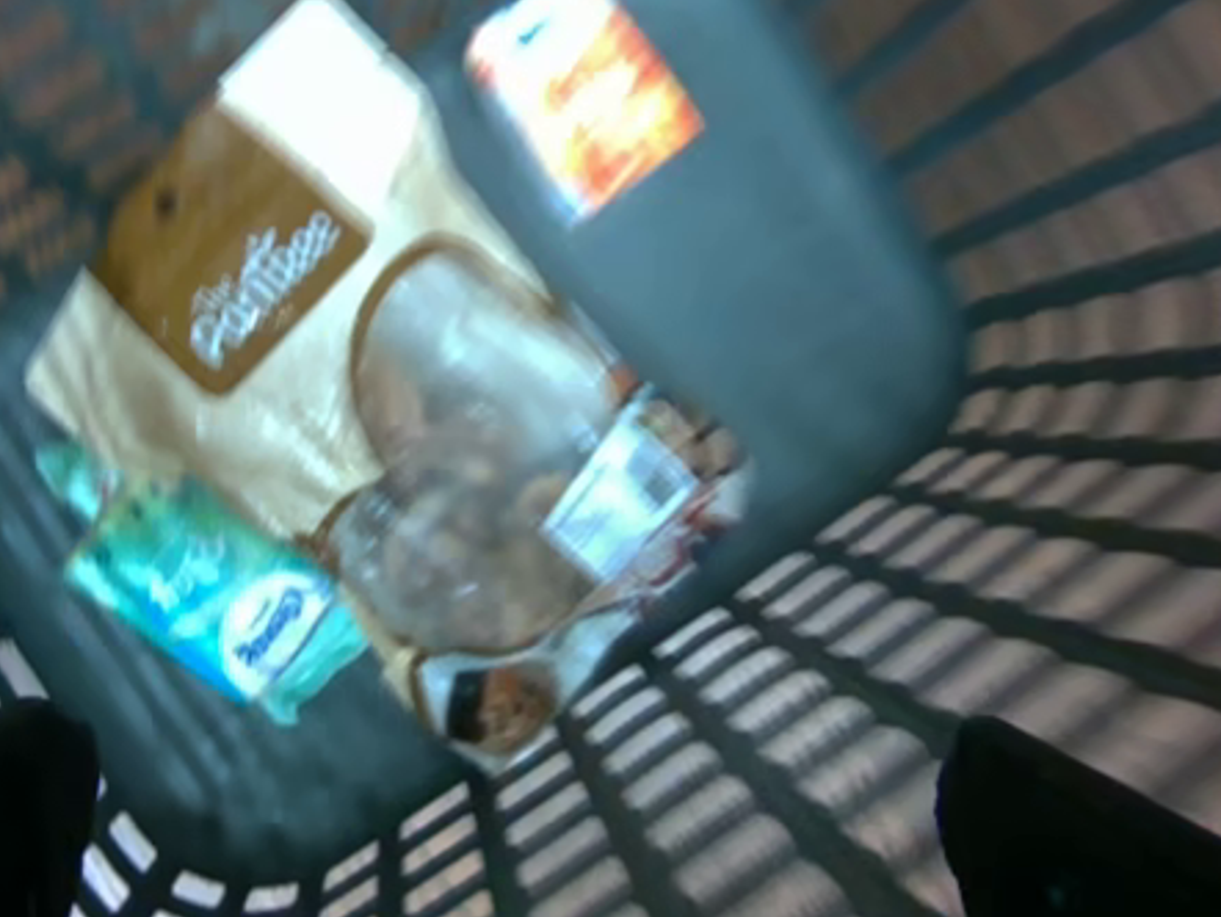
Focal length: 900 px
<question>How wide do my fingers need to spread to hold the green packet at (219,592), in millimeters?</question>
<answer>47 mm</answer>
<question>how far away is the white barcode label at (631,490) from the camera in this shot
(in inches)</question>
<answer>12.0 in</answer>
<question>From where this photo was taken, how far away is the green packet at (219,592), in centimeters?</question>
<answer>27.8 cm</answer>
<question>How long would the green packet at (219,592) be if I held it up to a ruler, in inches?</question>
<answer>4.9 in</answer>
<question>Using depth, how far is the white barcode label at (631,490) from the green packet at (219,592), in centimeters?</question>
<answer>13.7 cm</answer>
